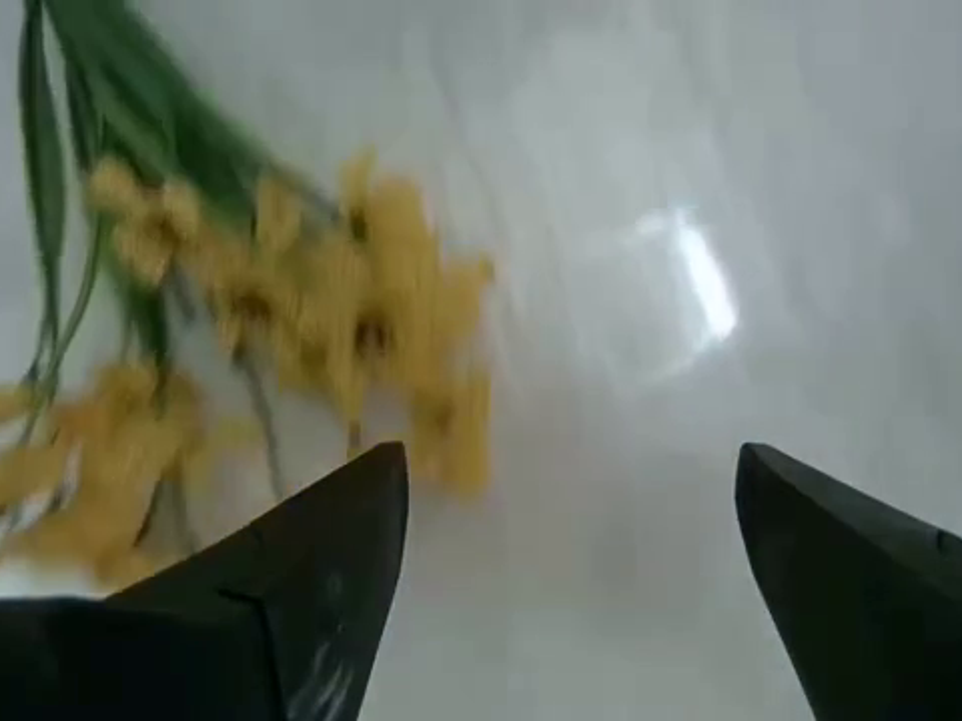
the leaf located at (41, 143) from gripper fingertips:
18.7 centimeters
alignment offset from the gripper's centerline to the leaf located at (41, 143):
14.9 centimeters to the left; 5.1 centimeters up
